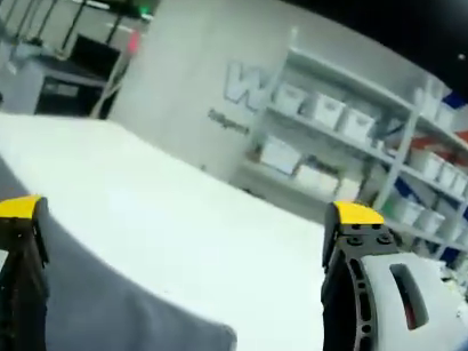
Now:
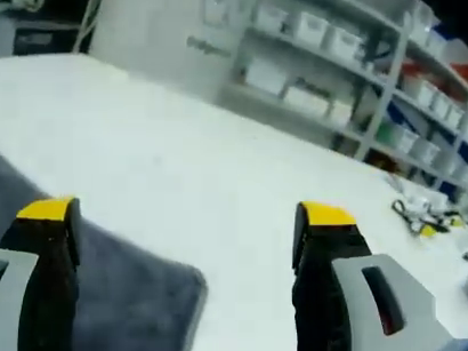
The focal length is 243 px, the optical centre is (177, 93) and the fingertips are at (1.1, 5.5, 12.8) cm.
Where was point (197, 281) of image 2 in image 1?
[229, 335]
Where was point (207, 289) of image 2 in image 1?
[236, 341]
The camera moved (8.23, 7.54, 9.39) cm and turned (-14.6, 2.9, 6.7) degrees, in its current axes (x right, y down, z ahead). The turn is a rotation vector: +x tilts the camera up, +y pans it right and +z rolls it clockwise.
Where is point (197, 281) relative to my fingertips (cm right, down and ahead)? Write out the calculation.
In image 1: (229, 335)
Lens distortion: too large to triangulate
Depth by eye ≈ 21.3 cm
Right of the camera ≈ 2.2 cm
Down from the camera ≈ 21.2 cm
Offset = (right, down, depth) - fingertips = (2.2, 21.2, 21.3) - (1.1, 5.5, 12.8) = (1.1, 15.7, 8.5) cm
Between the fingers? no
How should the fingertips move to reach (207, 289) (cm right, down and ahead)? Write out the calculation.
In image 1: (236, 341)
Lens distortion: too large to triangulate
Depth by eye ≈ 19.7 cm
Right of the camera ≈ 3.2 cm
Down from the camera ≈ 21.2 cm
Offset = (right, down, depth) - fingertips = (3.2, 21.2, 19.7) - (1.1, 5.5, 12.8) = (2.1, 15.7, 6.9) cm
Between the fingers? no
